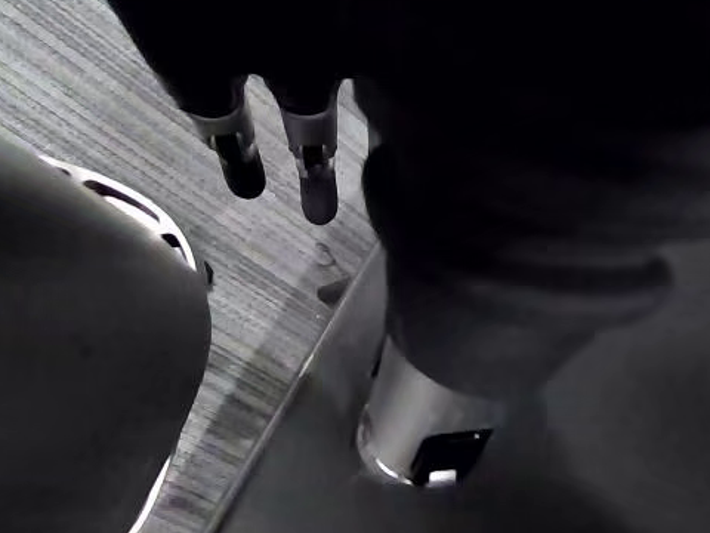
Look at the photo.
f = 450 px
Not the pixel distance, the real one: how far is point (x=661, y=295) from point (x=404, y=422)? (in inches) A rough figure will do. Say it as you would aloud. Three inches.
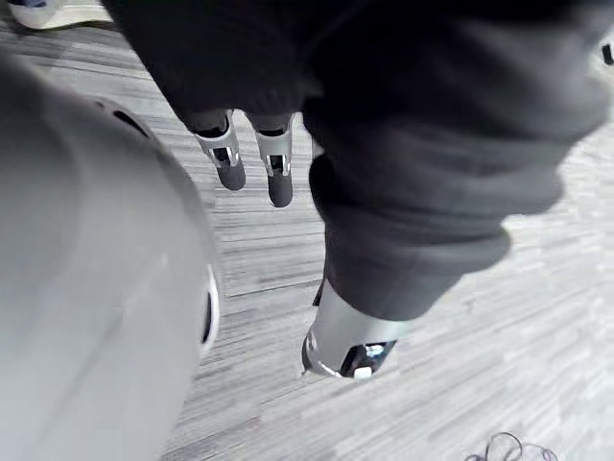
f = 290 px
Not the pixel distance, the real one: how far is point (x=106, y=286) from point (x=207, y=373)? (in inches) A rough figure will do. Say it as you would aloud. Twenty-one inches.
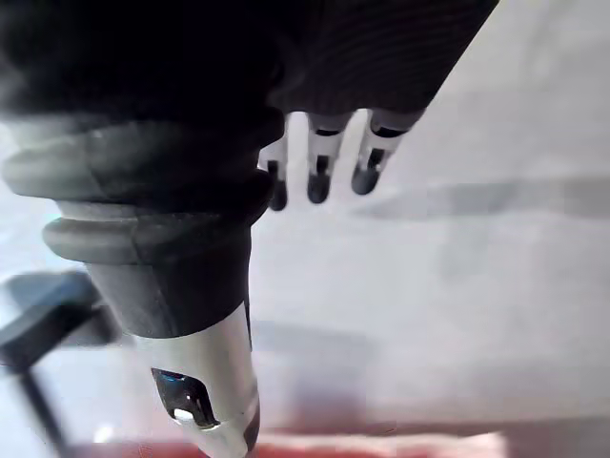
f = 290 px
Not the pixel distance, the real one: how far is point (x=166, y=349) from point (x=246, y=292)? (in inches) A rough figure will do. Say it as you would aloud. One inch.
